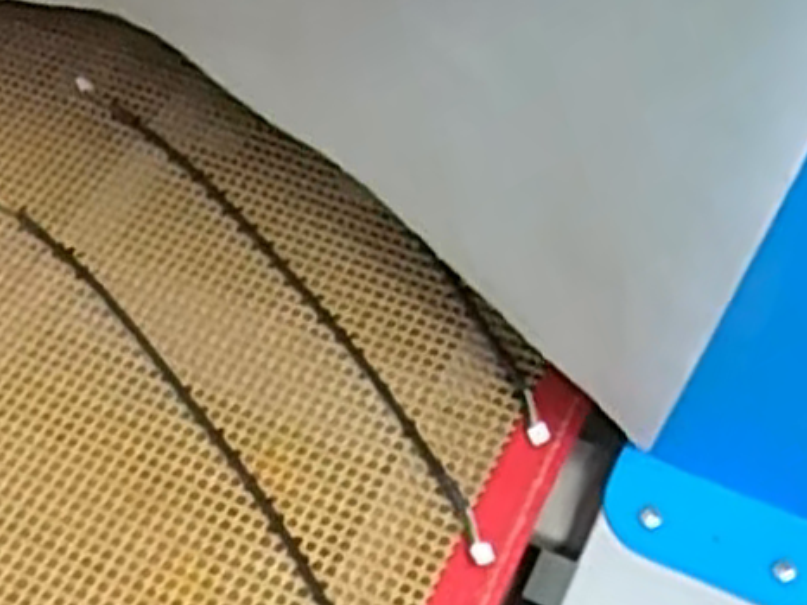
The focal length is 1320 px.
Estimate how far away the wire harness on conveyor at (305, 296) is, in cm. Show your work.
Edges: (83, 77), (493, 564)
Actual size: about 24.0 cm
Size in the image = sqrt((493 - 83)^2 + (564 - 77)^2) = 637 px
Distance = focal length * actual size / size in the image = 1320 * 24.0 / 637 = 49.7 cm
